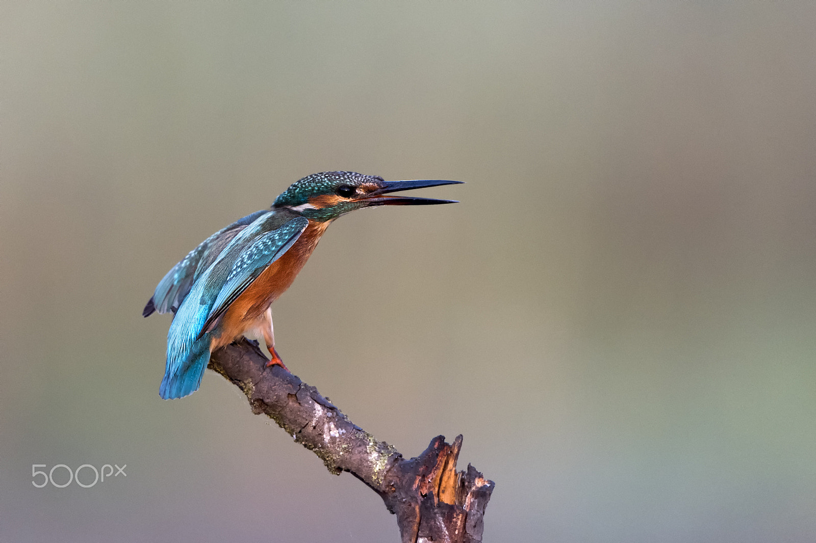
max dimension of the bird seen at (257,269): 150 mm
